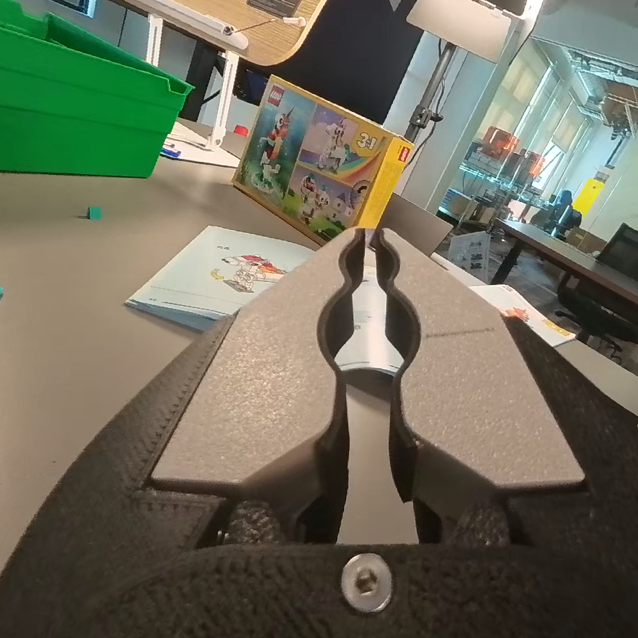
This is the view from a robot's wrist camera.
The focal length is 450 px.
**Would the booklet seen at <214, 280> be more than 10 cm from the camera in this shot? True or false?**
true

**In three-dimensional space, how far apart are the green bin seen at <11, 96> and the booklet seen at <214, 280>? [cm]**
18.6 cm

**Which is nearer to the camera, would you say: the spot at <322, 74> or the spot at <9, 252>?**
the spot at <9, 252>

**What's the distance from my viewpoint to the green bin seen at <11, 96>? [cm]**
31.8 cm

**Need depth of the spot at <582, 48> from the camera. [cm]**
409.6 cm

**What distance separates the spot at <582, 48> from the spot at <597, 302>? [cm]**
323.8 cm

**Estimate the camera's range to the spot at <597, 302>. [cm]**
264.4 cm

